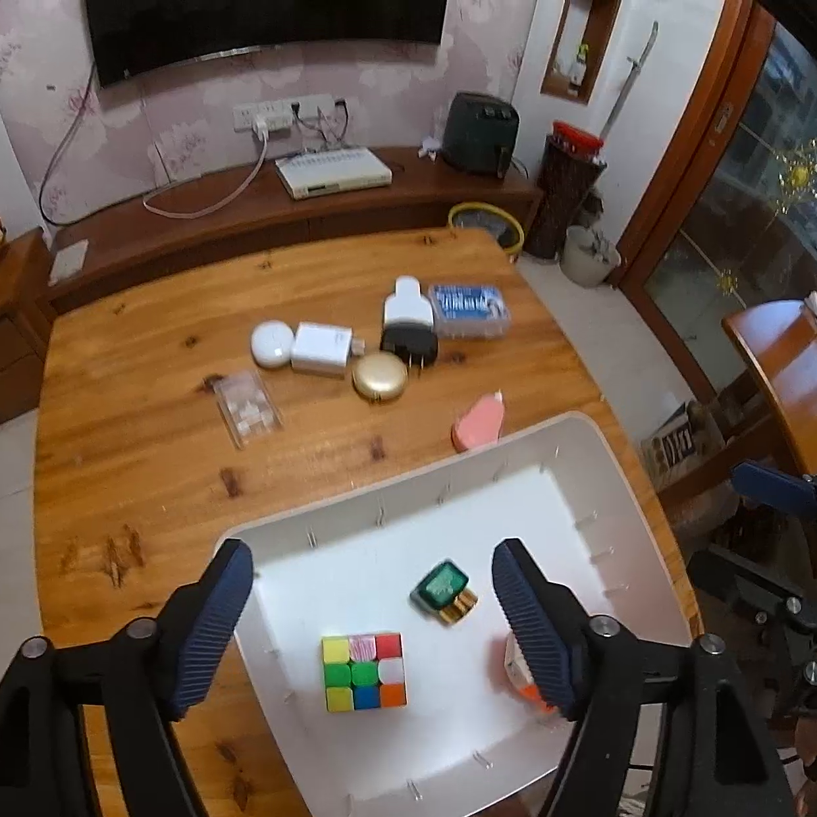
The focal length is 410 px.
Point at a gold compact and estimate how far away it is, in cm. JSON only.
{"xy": [379, 377], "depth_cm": 38.7}
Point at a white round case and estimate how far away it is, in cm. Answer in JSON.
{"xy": [272, 343], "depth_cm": 39.0}
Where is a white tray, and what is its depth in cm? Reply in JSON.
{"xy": [421, 488], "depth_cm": 29.8}
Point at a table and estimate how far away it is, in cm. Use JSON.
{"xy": [137, 395], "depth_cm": 37.7}
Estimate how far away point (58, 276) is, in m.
0.861
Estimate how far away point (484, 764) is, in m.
0.233
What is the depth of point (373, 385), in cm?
38.3
